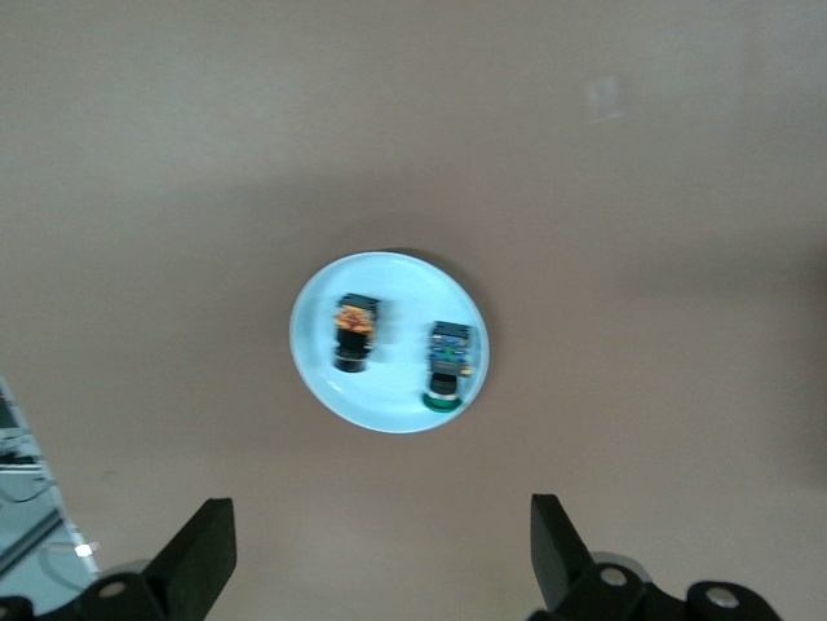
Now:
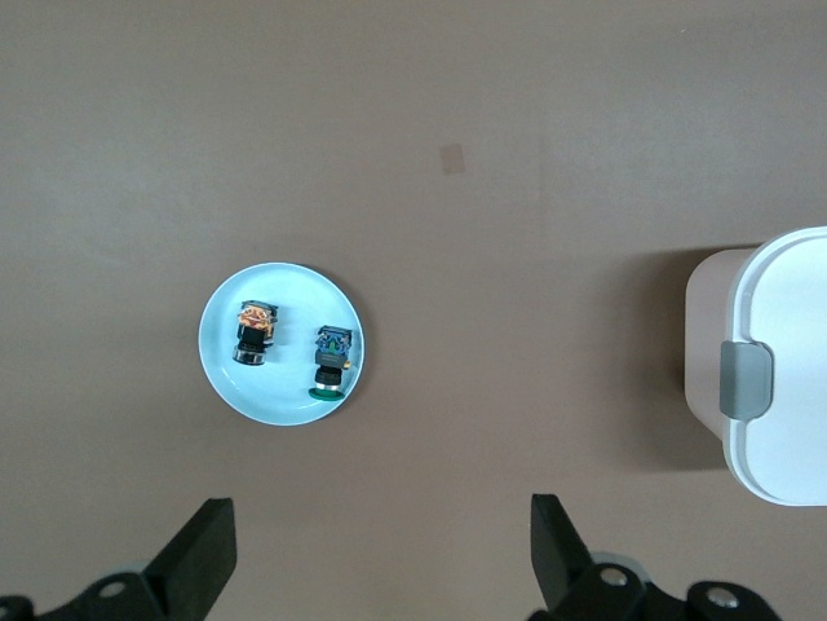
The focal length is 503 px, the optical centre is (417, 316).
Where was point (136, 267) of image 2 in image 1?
[212, 257]
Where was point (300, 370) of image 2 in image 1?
[409, 371]
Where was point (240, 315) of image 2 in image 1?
[337, 316]
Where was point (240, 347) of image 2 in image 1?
[339, 352]
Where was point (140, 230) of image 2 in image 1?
[211, 215]
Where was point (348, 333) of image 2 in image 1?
[465, 333]
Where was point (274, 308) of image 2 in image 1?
[375, 303]
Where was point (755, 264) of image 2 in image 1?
out of view
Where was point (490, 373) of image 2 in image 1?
[644, 375]
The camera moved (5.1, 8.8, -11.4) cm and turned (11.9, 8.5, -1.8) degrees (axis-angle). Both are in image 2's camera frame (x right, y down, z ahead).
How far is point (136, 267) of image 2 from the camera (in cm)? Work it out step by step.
Same point in image 1: (212, 257)
Lens distortion: small
With the camera's turn undone = (212, 257) rotated by (-11.9, -8.5, 1.8) degrees = (120, 353)
Disparity in y = 353 − 267 = 86 px
Pixels from centre = 353 − 316 = 37 px
Depth = (focal length × move down − pixels from centre × move ahead) ÷ disparity = (503 × 8.8 − 37 × (-11.4)) ÷ 86 = (4426.4 − (-421.8)) ÷ 86 = 4848.2 ÷ 86 = 56.4 cm
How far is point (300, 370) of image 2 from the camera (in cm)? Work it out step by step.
Same point in image 1: (409, 371)
Lens distortion: small
With the camera's turn undone = (409, 371) rotated by (-11.9, -8.5, 1.8) degrees = (328, 481)
Disparity in y = 481 − 370 = 111 px
Pixels from centre = 481 − 316 = 165 px
Depth = (focal length × move down − pixels from centre × move ahead) ÷ disparity = (503 × 8.8 − 165 × (-11.4)) ÷ 111 = (4426.4 − (-1881)) ÷ 111 = 6307.4 ÷ 111 = 56.8 cm
